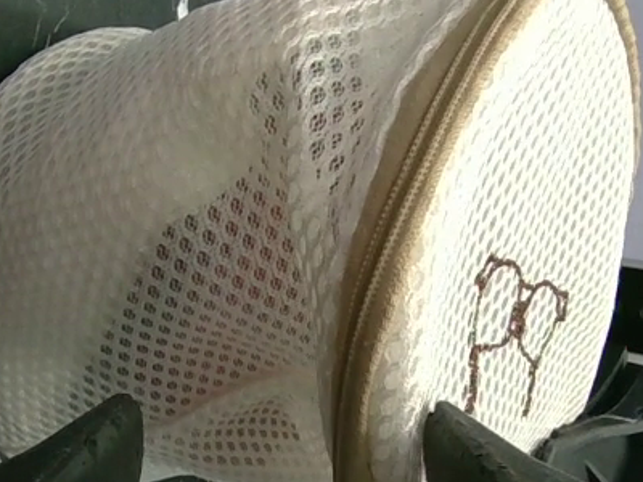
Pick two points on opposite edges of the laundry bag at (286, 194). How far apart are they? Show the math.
Physical span: about 18.6 cm
Endpoints: (4, 85), (608, 320)
Apparent span = sqrt((608 - 4)^2 + (320 - 85)^2) = 648 px
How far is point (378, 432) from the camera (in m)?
0.128
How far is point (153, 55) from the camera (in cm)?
14.9
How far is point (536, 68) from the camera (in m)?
0.137
